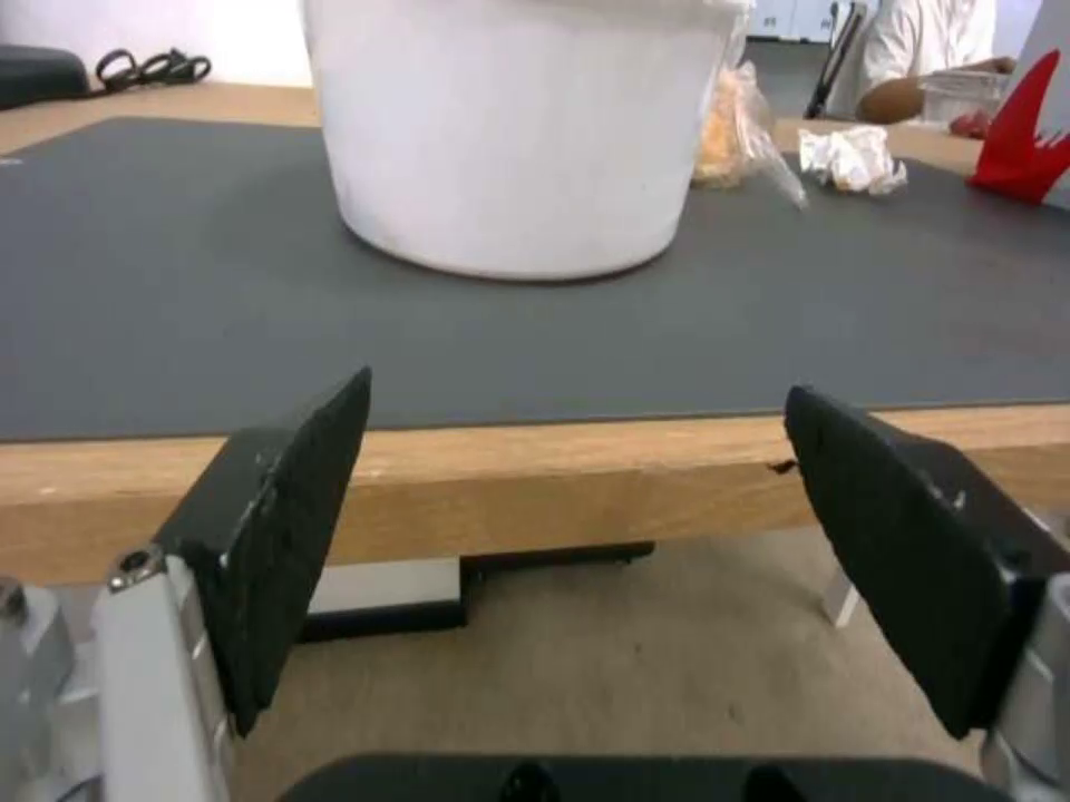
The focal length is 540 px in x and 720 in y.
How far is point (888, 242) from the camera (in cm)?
33.3
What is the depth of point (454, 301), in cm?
22.0
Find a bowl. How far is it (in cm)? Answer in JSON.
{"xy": [503, 135], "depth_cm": 20.2}
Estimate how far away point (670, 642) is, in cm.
109.8
